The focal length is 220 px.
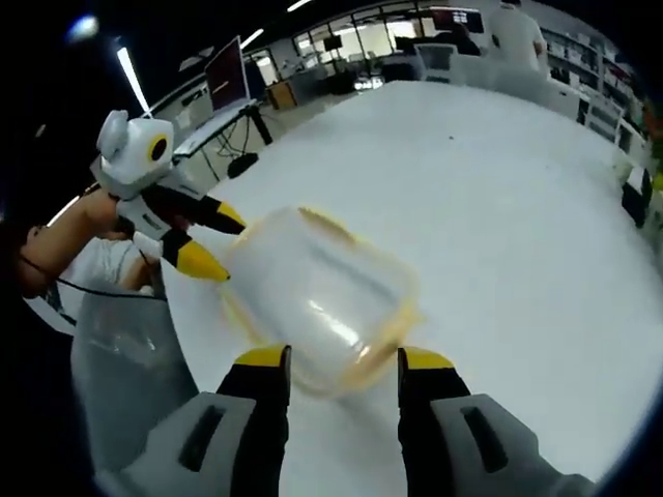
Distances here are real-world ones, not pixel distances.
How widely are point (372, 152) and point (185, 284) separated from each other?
0.413m

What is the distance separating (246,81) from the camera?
1.473 feet

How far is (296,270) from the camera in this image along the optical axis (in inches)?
10.09

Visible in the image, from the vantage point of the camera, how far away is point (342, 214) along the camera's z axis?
0.292 m

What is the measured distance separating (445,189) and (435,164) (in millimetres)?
69

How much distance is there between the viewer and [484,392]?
12.3cm

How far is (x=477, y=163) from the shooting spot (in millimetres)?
286

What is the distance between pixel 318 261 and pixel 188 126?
592.4 cm

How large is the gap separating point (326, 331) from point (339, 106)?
30.02 inches

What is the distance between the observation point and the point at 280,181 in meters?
0.405

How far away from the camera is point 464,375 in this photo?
13.9 centimetres

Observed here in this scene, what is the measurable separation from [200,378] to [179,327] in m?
0.102

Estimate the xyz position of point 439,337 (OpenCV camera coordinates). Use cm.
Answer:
(8.6, 7.4, 16.7)

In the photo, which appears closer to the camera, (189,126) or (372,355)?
(372,355)

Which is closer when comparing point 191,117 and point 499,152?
point 499,152

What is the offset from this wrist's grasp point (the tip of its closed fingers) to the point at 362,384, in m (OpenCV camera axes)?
(0.007, 0.058, 0.034)

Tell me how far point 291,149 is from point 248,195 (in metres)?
0.176

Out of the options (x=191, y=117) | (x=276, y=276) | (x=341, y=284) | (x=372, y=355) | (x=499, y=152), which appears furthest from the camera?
(x=191, y=117)

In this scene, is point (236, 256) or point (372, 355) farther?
point (236, 256)

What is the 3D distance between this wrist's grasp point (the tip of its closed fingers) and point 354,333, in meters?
0.067

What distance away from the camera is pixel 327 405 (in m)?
0.157

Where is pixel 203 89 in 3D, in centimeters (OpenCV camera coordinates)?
(-338.2, -402.0, 349.1)

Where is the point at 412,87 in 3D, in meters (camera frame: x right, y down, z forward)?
(0.290, -0.657, 0.660)

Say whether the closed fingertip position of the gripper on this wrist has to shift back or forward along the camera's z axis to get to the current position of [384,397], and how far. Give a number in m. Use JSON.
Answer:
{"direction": "forward", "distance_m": 0.022}

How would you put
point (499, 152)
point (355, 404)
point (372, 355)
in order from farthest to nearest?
point (499, 152)
point (372, 355)
point (355, 404)

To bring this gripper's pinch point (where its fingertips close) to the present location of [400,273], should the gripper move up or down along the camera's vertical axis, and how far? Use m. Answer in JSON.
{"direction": "up", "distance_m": 0.033}

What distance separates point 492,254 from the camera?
0.194 m
